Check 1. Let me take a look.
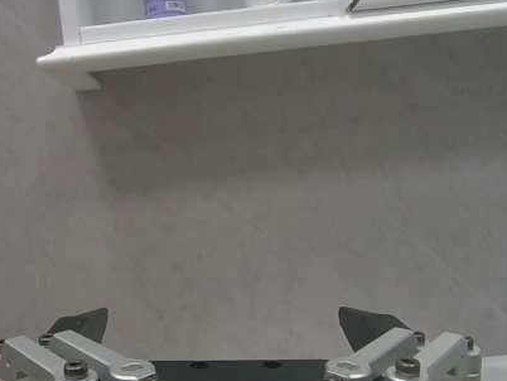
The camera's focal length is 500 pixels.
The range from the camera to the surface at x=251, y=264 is 23.7in.
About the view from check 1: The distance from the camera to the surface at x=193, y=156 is 23.2in.
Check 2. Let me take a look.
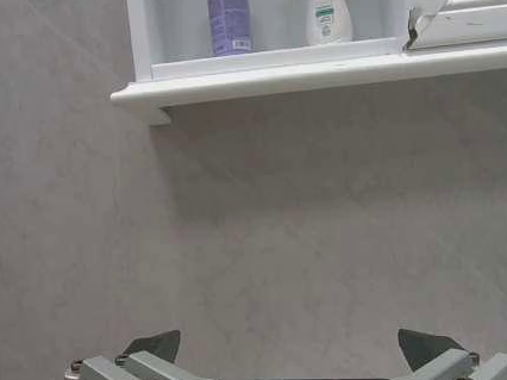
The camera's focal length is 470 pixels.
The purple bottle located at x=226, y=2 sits 20.4in from the camera.
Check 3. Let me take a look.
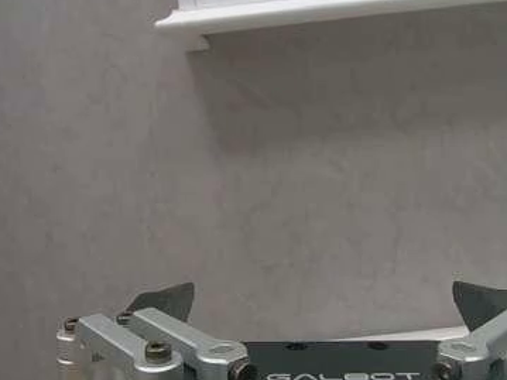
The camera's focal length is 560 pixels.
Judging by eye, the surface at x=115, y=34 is 26.4in from the camera.
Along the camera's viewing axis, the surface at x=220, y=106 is 26.3in out.
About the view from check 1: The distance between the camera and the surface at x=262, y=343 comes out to 23.8in.
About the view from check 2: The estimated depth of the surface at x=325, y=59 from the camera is 19.2in.
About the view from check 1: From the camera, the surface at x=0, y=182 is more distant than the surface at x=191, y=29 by 3.7in.
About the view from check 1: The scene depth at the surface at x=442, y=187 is 24.3in.
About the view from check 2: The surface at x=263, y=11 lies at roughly 23.5in from the camera.
